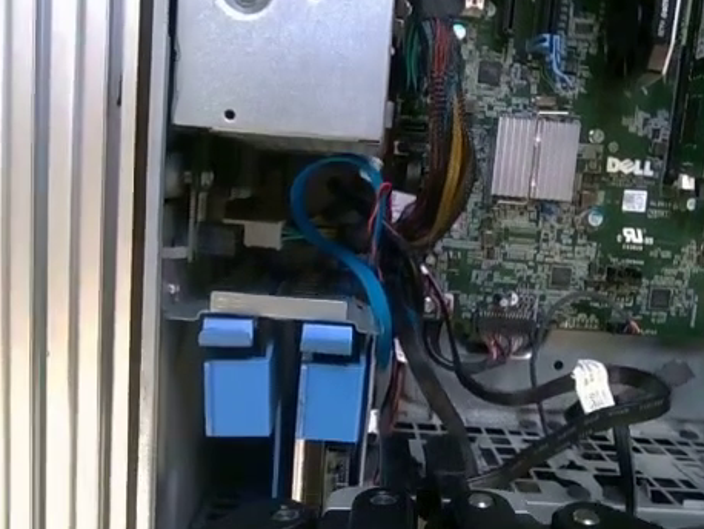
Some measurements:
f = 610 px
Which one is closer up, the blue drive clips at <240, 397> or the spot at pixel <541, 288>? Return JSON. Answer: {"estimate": "blue drive clips at <240, 397>"}
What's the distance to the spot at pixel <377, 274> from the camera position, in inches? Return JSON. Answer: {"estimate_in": 10}
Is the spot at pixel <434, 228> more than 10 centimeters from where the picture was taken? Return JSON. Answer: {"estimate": true}
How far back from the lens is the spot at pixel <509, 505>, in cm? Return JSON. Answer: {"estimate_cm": 11}
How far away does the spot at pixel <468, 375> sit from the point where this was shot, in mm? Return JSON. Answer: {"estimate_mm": 334}
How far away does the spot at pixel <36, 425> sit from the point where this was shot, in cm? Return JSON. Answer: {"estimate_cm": 36}
